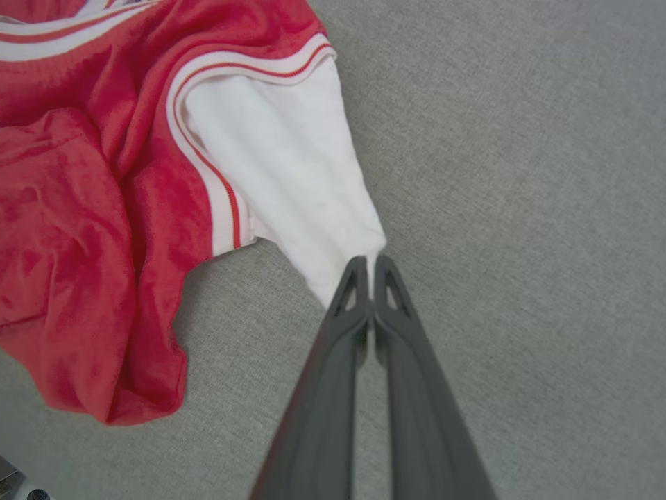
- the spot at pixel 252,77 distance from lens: 16.1 centimeters.
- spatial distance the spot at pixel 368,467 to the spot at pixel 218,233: 14.5 centimeters.
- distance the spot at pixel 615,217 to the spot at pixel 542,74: 9.5 centimeters.
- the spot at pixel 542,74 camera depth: 18.8 centimeters.
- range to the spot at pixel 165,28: 15.9 centimeters.
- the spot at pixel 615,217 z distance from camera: 17.8 centimeters.
